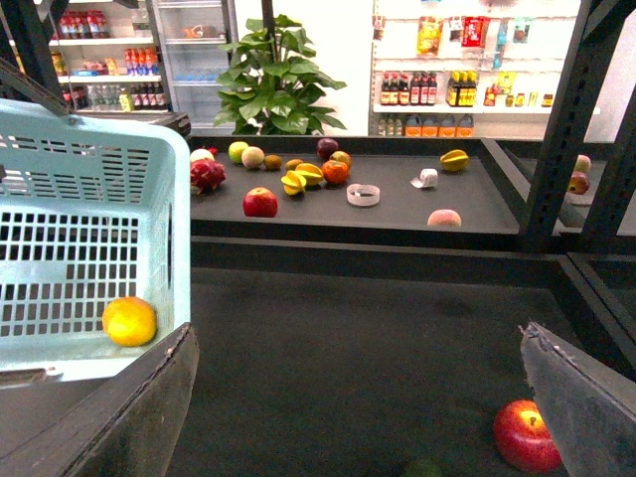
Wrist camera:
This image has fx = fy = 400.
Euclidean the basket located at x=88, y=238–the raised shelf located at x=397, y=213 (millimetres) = 766
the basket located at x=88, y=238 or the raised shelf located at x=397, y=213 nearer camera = basket
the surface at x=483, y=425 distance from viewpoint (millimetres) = 537
